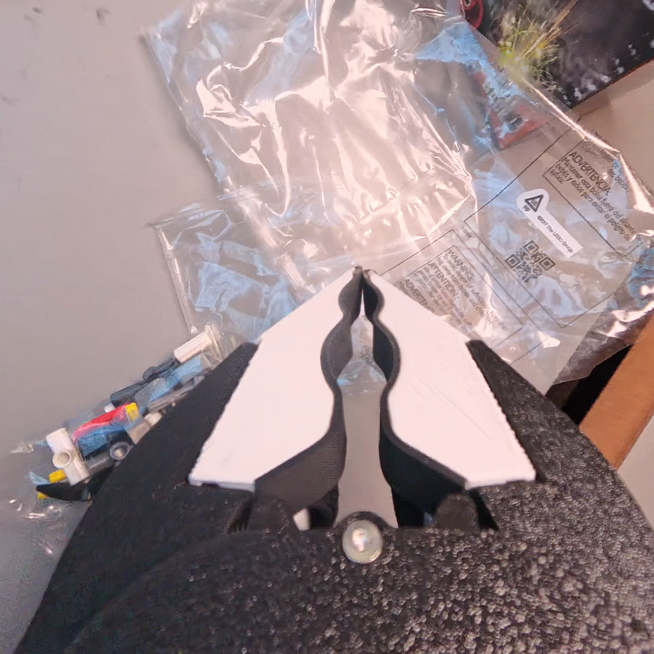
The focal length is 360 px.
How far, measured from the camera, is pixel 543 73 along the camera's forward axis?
0.15 metres

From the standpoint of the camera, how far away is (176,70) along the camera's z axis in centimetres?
17.1

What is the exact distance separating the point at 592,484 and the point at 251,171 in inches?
7.50

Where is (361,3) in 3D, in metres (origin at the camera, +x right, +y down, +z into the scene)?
(0.019, -0.175, 0.184)

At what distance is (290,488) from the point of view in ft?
0.23

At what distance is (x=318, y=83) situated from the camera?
7.40 inches

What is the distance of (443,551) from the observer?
0.05 m

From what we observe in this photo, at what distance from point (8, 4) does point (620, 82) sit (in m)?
0.27

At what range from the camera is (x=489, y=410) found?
74 millimetres

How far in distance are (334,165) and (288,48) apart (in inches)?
2.44

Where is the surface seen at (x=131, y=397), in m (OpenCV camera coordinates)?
(-0.087, 0.031, 0.177)

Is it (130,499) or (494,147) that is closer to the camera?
(130,499)

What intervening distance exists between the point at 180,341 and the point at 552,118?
212 millimetres

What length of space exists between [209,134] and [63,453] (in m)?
0.16

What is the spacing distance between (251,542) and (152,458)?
0.03 meters

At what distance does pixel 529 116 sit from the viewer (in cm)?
16.1

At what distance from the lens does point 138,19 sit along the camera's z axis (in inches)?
6.92

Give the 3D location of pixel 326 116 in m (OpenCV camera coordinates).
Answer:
(0.001, -0.115, 0.191)

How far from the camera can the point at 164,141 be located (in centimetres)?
18.4

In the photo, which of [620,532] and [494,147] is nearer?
[620,532]
